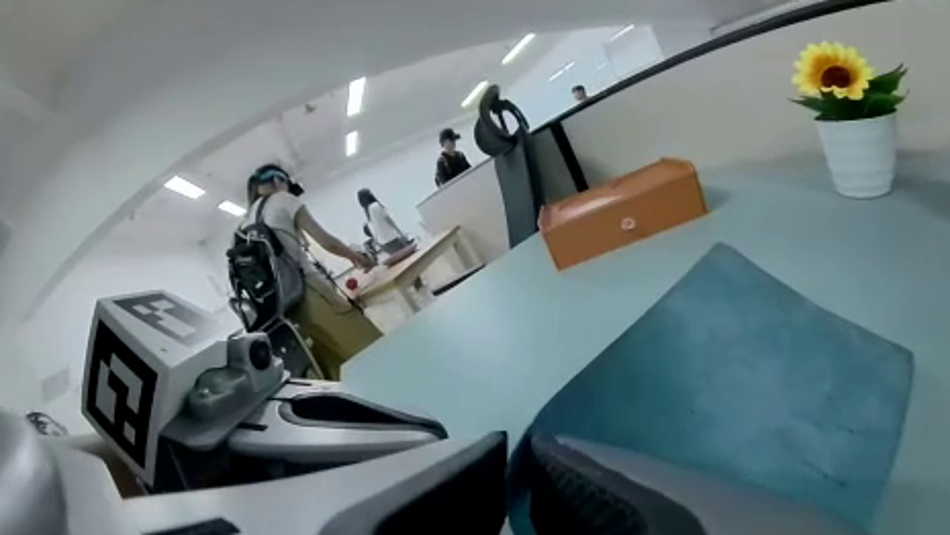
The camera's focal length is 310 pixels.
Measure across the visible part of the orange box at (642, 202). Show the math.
Actual span ≈ 23.5 cm
Edges: (547, 241), (697, 181)
Span in the image = √((697 − 547)² + (241 − 181)²) = 162 px
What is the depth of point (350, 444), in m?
0.12
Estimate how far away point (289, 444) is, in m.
0.11
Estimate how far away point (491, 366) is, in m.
0.33
